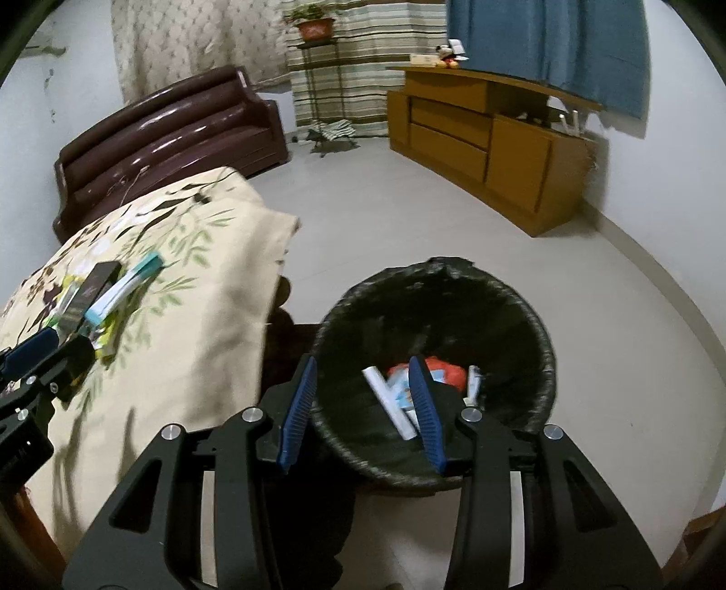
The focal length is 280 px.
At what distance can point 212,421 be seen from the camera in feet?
0.42

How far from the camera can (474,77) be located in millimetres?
906

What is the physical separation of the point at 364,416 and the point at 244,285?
18.0cm

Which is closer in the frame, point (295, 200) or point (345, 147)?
point (295, 200)

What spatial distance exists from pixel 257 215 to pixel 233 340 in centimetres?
13.6

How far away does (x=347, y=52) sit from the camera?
1.61m

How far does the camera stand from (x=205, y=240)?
21.8 cm

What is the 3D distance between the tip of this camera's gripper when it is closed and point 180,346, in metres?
0.12

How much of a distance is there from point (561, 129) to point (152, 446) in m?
1.38

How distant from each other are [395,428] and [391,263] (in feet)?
2.74

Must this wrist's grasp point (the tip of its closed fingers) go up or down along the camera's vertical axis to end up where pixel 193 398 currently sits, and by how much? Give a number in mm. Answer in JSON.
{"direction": "down", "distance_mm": 22}

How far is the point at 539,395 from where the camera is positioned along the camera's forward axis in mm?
195

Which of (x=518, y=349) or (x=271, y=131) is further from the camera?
(x=271, y=131)

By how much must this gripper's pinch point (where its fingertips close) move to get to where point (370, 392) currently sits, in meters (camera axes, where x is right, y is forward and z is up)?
(0.007, 0.181, -0.078)

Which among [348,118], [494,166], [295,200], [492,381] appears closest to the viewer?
[492,381]

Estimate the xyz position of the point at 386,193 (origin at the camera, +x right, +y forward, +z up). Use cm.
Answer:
(12.6, 146.5, 54.6)

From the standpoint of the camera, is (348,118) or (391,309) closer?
(391,309)

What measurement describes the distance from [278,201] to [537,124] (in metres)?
1.42

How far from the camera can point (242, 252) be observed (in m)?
0.21

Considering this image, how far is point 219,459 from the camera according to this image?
0.05m

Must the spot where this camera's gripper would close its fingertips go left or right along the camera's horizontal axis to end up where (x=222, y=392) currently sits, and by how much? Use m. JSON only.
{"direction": "left", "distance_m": 0.087}

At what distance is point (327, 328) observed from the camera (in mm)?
301

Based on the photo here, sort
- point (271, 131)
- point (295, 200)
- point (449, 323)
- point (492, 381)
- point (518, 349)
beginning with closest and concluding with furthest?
1. point (518, 349)
2. point (492, 381)
3. point (449, 323)
4. point (295, 200)
5. point (271, 131)

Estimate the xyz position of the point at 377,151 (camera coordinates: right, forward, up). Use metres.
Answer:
(0.107, 1.952, 1.078)

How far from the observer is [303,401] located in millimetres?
92

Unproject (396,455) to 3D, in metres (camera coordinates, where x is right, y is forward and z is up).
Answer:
(0.030, 0.224, -0.149)

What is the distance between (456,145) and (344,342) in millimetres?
1403
